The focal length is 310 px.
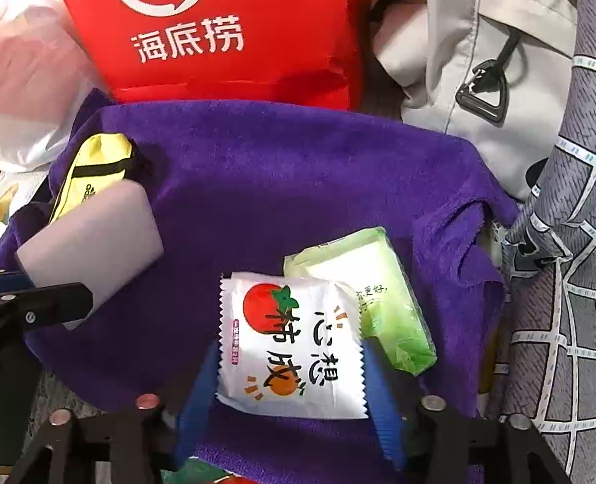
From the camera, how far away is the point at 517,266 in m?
0.145

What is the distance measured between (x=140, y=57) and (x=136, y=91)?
1.68 inches

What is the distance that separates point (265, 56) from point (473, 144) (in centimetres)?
14.4

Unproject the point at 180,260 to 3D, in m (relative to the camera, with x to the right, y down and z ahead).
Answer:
(-0.072, 0.011, 0.180)

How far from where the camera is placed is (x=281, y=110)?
199mm

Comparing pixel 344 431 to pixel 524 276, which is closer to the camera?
pixel 344 431

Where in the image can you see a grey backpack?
[475,24]

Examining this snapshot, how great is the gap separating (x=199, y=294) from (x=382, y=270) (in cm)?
10.1

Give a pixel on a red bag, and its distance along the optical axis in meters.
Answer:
(224, 14), 0.151 meters

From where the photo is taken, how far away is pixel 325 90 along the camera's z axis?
190 mm

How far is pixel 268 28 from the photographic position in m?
0.156

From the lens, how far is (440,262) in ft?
0.467

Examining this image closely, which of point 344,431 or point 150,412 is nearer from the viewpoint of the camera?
point 150,412

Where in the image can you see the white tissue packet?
(289, 349)

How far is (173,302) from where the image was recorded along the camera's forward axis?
0.546ft

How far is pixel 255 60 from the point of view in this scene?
179 millimetres

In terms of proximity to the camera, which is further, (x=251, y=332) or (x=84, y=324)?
(x=84, y=324)

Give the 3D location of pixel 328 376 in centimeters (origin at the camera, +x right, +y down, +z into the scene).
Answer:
(1.2, 5.1, 11.0)

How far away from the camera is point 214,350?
0.340 ft

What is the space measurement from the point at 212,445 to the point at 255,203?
0.471ft

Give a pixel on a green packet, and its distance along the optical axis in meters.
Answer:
[390, 294], 0.132 meters
